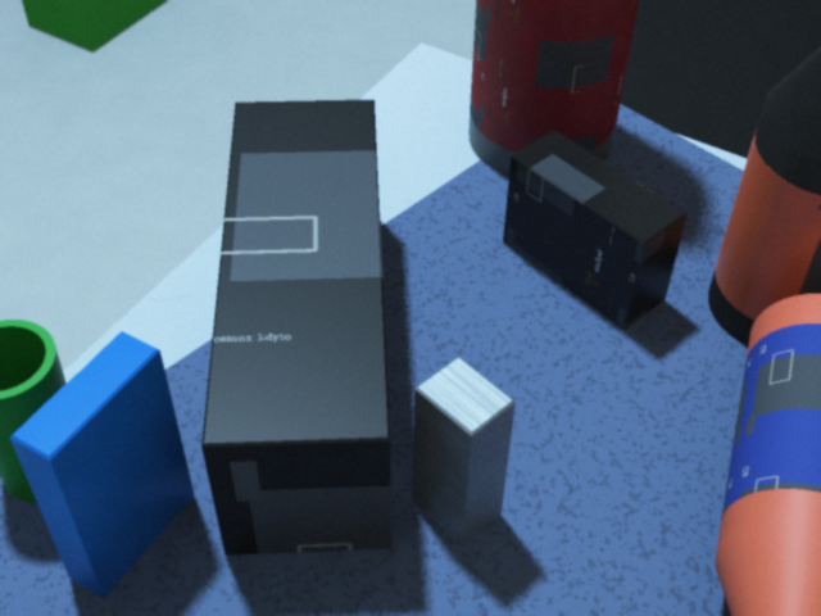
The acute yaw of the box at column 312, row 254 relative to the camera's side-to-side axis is 87°.
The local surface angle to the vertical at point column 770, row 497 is 54°.
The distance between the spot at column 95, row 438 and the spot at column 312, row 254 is 0.101 m.
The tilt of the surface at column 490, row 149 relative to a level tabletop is 90°.
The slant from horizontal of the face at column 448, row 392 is 0°.
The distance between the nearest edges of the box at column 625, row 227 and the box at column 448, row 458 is 0.098 m.
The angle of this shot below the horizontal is 47°.
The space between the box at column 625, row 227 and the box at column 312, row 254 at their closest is 0.054 m.
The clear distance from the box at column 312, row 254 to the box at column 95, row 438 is 0.012 m.
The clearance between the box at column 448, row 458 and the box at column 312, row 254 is 0.008 m.
